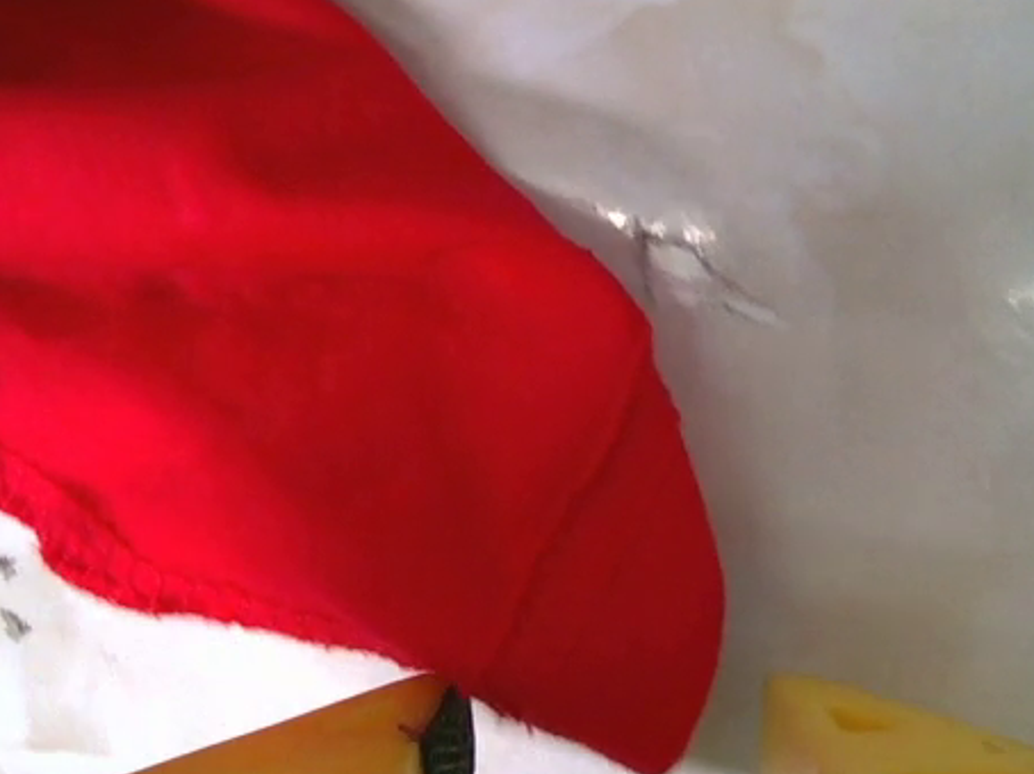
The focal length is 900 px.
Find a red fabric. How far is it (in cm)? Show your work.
Position in the image: (222, 319)
Endpoints: (62, 571), (424, 103)
Size in pixels = sqrt((424 - 62)**2 + (571 - 103)**2) = 592 px
Real size ~ 6.6 cm
Distance from the camera = focal length * real size / size in pixels = 900 * 6.6 / 592 = 10.0 cm
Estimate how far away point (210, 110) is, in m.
0.092
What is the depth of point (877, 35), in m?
0.085
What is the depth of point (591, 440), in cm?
9.3
